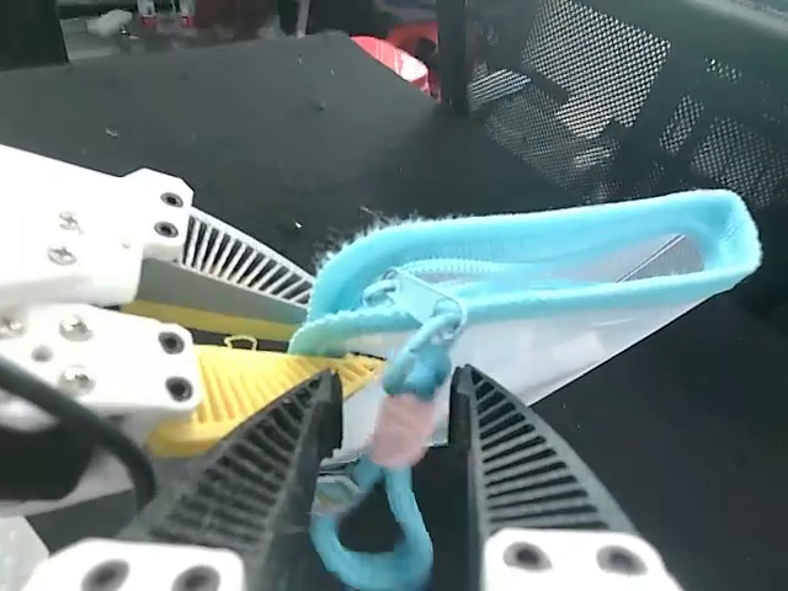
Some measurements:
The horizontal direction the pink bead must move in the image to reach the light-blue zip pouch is right.
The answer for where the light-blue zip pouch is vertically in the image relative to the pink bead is up.
